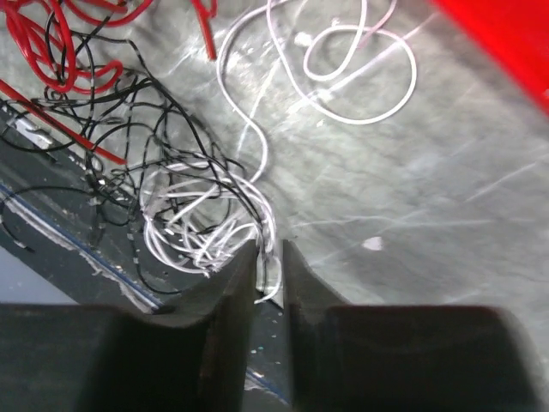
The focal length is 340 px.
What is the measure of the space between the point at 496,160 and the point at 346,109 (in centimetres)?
6.9

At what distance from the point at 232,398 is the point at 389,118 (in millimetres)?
128

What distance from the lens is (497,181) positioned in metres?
0.150

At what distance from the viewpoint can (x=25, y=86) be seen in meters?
0.206

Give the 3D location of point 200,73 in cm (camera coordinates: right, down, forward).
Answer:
(-4.1, -6.6, 17.0)

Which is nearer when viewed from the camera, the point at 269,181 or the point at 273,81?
the point at 273,81

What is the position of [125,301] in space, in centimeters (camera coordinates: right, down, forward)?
(-11.6, 7.2, 25.0)

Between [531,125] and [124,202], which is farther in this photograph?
[124,202]

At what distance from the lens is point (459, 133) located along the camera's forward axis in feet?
0.482

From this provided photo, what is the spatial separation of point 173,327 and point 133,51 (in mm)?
177

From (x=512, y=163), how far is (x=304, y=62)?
0.102 meters

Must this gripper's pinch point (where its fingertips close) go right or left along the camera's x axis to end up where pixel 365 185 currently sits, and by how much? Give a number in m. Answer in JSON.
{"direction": "right", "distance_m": 0.047}

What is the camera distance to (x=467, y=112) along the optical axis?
0.143 meters

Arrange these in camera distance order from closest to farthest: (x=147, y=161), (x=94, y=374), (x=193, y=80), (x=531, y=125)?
(x=94, y=374) → (x=531, y=125) → (x=193, y=80) → (x=147, y=161)

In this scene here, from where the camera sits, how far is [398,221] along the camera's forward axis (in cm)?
17.0

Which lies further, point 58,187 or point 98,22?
point 58,187

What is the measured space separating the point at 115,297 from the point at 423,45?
0.254 m

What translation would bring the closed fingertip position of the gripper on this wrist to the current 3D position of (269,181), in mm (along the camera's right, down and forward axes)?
(-1, -31, 33)

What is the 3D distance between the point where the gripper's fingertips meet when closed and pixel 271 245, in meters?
0.049

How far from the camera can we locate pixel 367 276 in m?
0.187

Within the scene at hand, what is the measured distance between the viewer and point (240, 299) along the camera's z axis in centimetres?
9.2

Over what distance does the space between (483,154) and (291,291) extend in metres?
0.114

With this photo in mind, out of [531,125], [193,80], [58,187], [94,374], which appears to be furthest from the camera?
[58,187]

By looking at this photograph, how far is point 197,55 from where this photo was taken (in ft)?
0.549

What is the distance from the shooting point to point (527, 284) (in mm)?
163

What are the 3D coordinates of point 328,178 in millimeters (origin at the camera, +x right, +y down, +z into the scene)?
(24, -13, 172)

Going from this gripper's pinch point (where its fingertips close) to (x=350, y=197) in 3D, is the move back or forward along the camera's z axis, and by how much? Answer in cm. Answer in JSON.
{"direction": "forward", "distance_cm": 2.3}
